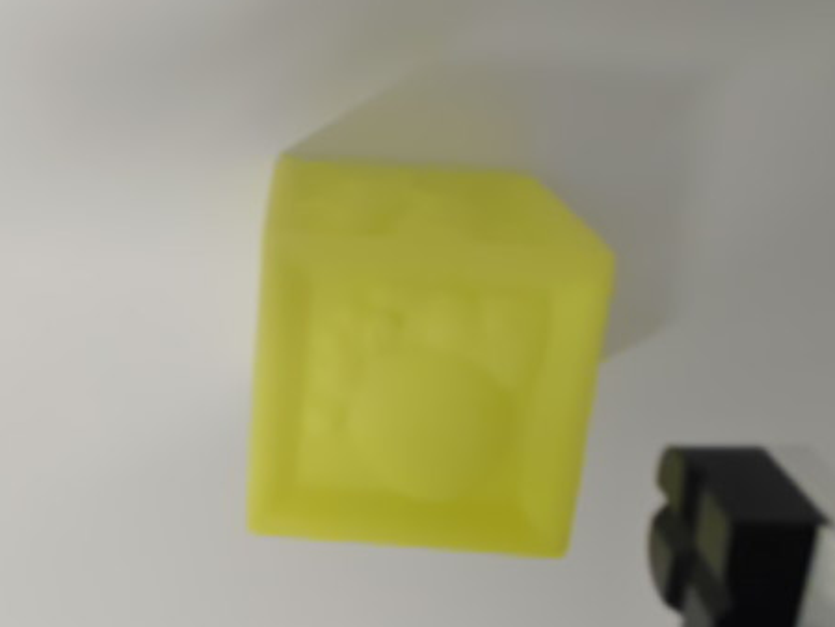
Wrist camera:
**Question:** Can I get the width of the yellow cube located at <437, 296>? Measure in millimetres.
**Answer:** 52 mm.

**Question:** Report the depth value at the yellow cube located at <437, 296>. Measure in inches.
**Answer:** 5.7 in.

